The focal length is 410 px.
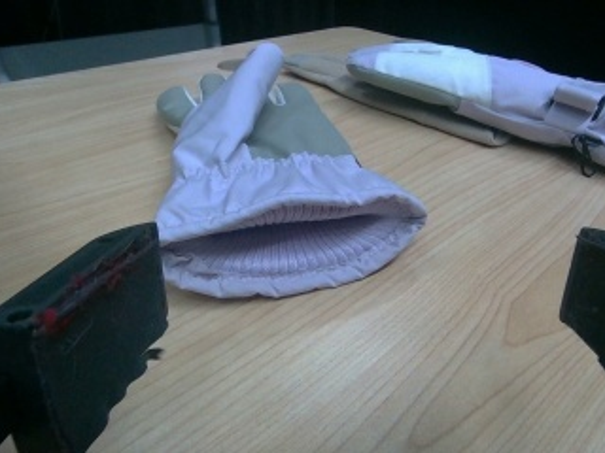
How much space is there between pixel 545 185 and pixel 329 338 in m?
0.182

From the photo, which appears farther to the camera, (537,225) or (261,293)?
(537,225)

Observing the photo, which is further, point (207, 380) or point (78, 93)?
point (78, 93)

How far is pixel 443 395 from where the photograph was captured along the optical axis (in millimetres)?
136

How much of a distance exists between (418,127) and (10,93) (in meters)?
0.364

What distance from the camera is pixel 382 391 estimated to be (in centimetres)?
13.8

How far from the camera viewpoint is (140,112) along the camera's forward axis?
34.6 cm

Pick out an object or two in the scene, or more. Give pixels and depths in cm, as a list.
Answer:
- glove (290, 242): 18.0 cm

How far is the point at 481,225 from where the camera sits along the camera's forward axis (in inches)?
8.47

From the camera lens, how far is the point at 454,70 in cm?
29.2

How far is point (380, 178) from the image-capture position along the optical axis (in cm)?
18.3

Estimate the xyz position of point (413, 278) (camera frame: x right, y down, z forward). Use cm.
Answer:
(5.0, 2.3, 18.3)

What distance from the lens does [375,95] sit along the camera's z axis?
35.2cm

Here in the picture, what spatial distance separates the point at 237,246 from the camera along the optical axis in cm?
17.5

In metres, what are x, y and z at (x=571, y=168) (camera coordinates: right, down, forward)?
(0.182, -0.039, 0.265)

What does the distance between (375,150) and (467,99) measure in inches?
3.02

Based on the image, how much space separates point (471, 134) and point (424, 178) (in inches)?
3.00
